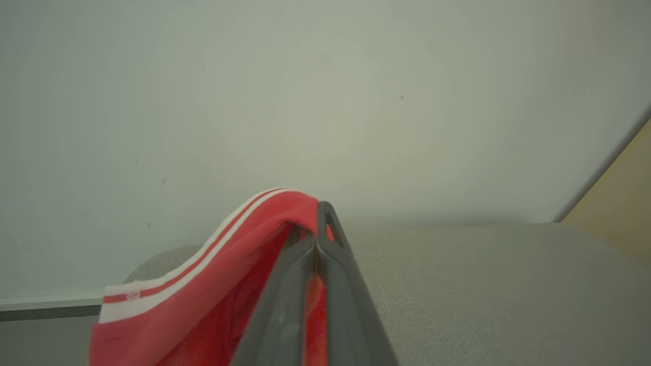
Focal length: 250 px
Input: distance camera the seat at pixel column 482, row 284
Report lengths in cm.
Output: 34.5
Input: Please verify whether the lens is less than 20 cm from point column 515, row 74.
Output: Nope.
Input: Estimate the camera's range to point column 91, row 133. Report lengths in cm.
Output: 30.8
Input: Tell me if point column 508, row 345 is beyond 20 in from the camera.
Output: Nope.
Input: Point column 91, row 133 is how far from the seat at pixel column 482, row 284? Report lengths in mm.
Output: 574
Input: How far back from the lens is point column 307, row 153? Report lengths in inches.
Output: 15.8
